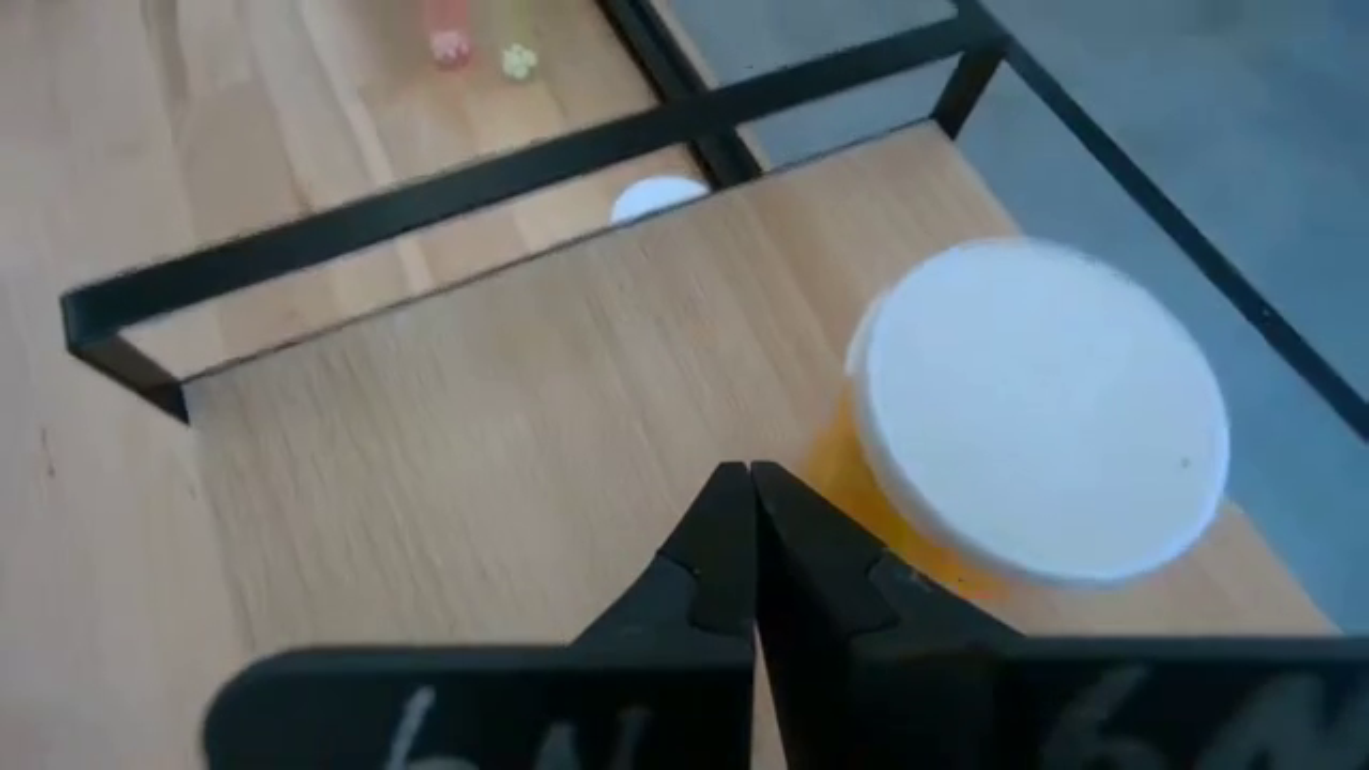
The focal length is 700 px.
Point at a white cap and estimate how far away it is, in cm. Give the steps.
Pixel: (1042, 413)
Opposite edges: (863, 321), (1218, 499)
Apparent size = √((1218 - 863)² + (499 - 321)²) = 397 px
True size ≈ 4.8 cm
Depth = focal length × true size / apparent size = 700 × 4.8 / 397 = 8.5 cm
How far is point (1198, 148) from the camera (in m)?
1.52
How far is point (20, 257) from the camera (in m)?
0.32
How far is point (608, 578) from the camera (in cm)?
13.4
